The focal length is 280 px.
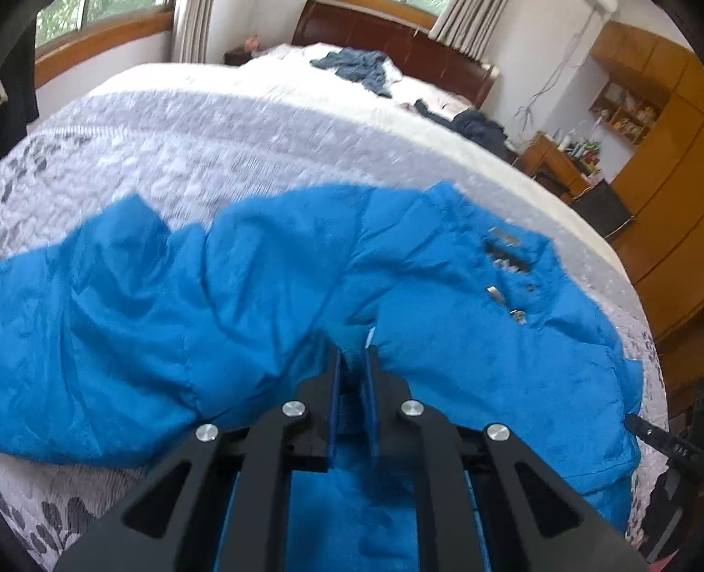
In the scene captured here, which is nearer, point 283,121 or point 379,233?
point 379,233

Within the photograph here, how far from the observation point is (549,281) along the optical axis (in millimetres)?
265

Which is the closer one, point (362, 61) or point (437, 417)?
point (437, 417)

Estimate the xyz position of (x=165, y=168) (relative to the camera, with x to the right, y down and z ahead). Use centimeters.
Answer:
(-17.8, -11.4, 20.8)

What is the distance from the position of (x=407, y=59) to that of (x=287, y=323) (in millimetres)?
2648

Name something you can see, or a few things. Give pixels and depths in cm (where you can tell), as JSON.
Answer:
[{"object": "bright blue puffer jacket", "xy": [241, 299], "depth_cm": 14.6}, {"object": "wooden headboard", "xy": [396, 35]}, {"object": "grey quilted bedspread", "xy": [178, 154], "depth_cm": 22.3}]

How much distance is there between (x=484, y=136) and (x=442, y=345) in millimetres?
648

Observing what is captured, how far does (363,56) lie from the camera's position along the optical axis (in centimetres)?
158.5

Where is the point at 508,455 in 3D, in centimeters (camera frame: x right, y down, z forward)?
(4.0, 4.3, 5.4)

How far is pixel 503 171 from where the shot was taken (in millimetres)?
481

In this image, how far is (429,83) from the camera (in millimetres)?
1955

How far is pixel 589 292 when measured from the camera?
0.344 meters

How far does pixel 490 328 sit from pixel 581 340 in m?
0.165

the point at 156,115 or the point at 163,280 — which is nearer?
the point at 163,280

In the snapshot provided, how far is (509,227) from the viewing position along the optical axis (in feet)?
0.996

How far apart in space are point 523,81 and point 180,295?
3096mm

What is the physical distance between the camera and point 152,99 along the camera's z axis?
0.274m

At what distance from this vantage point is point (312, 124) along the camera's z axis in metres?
0.326
